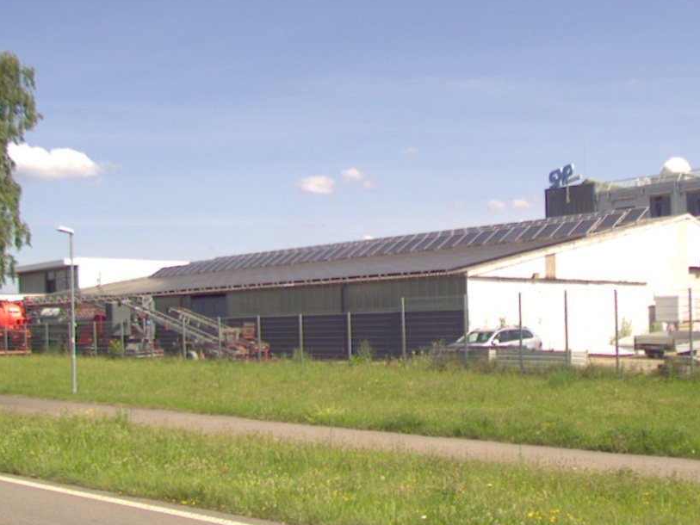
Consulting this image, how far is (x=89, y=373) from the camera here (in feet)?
112

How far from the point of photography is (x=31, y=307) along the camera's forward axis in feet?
168

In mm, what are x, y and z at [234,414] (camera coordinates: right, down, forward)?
(-2844, 3679, 21167)

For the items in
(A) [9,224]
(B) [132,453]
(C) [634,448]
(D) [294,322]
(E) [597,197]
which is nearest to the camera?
(B) [132,453]

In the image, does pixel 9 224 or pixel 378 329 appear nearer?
pixel 9 224

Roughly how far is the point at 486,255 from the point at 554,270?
331cm

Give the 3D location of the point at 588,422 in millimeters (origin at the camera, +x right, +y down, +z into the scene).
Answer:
(4937, 3209, 17432)

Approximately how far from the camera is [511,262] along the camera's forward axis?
3439 cm

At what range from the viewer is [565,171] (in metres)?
75.4

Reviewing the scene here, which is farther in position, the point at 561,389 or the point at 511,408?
the point at 561,389

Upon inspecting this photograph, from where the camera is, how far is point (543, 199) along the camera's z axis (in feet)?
253

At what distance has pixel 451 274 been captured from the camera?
1297 inches

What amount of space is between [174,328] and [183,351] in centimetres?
270

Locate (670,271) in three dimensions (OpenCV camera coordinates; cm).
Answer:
(1693, 48, 4498)

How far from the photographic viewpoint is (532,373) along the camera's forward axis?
24.3 meters

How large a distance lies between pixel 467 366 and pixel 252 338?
1486 centimetres

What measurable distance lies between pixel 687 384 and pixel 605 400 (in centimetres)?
264

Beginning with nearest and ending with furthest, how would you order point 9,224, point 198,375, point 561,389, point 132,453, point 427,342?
1. point 132,453
2. point 561,389
3. point 9,224
4. point 198,375
5. point 427,342

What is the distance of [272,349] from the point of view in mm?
32507

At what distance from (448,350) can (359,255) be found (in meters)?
25.2

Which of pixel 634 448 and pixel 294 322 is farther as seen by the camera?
pixel 294 322

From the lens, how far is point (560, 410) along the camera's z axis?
1858 cm

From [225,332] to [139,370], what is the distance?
12.6 feet
